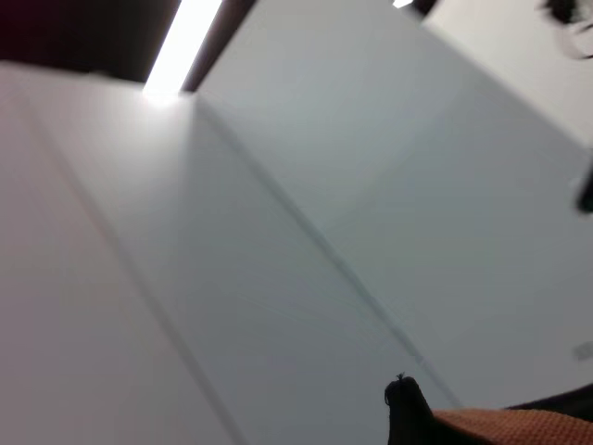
* **farther target (point (219,305), the light strip seen at (181,47)):** The light strip seen at (181,47).
* **camera range to point (447,132):** 87.1 cm.
* **estimated 3D distance, the light strip seen at (181,47) to point (231,281):** 41.7 cm.
* **more remote of point (411,288) and point (283,163):** Point (283,163).
